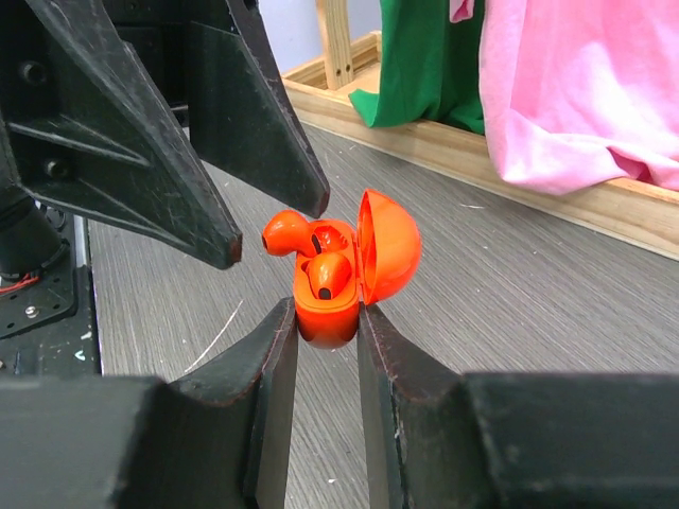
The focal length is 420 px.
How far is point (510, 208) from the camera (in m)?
0.416
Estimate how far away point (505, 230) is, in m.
0.394
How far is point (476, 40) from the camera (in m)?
0.444
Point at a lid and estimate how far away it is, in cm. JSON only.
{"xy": [387, 233], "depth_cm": 12.1}
